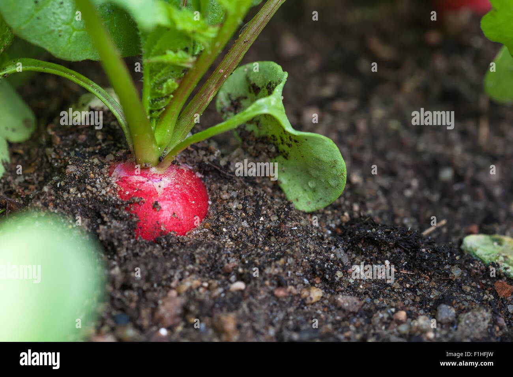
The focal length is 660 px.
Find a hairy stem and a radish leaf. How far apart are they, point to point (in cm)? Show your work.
Hairy stem: at (218, 129), depth: about 15.3 cm
Radish leaf: at (274, 127), depth: about 17.6 cm
Gap across the image: about 1.4 cm
Depth gap = 17.6 - 15.3 = 2.3 cm
Straight-line distance = sqrt(gap across the image^2 + depth gap^2) = sqrt(1.4^2 + 2.3^2) = 2.7 cm
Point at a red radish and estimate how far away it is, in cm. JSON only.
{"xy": [161, 198], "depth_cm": 16.3}
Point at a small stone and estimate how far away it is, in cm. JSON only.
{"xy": [473, 323], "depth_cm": 15.8}
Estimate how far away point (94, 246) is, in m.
0.158
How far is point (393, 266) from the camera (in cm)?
17.1
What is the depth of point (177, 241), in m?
0.163
